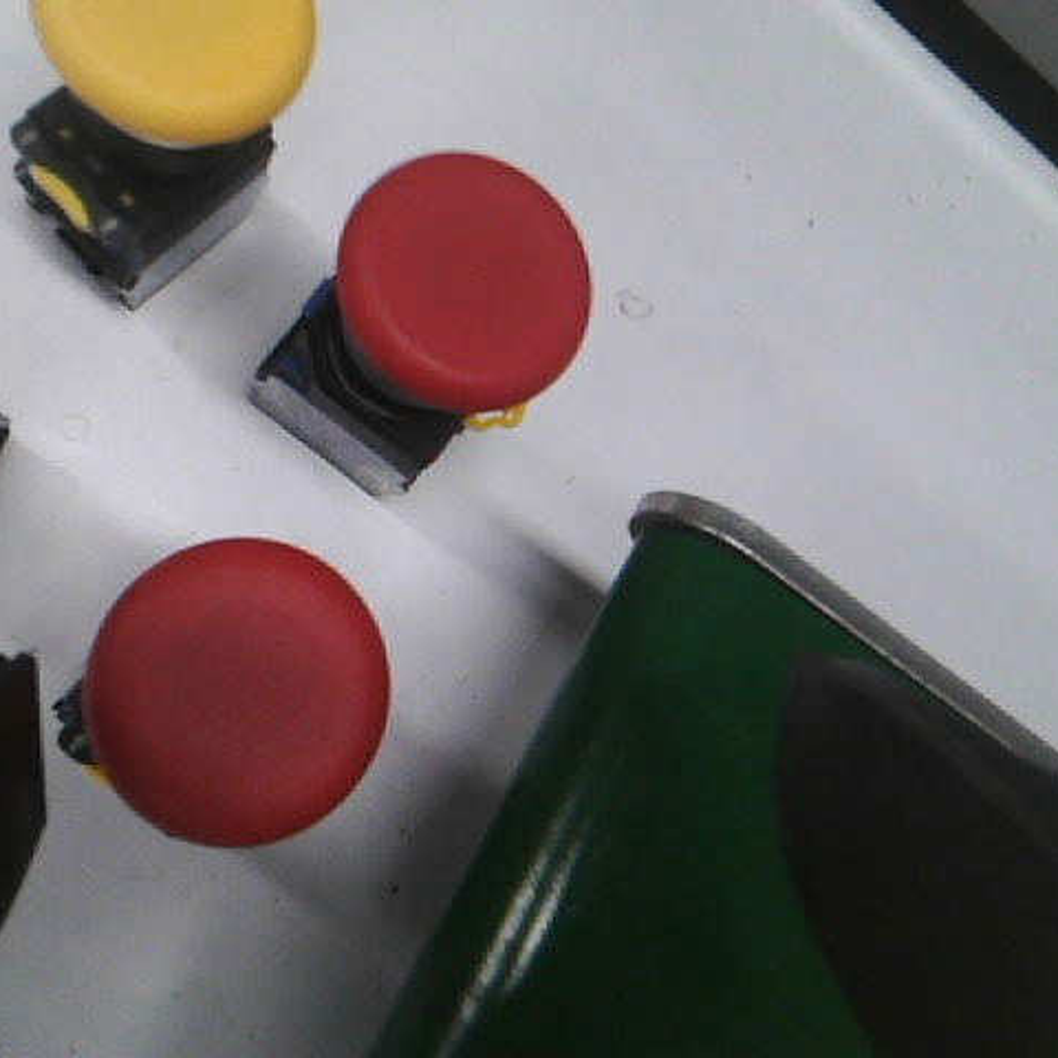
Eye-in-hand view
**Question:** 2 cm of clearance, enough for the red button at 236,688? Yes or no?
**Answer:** No.

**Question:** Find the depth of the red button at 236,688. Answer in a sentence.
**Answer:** Along the camera's viewing axis, the red button at 236,688 is 5.4 in out.

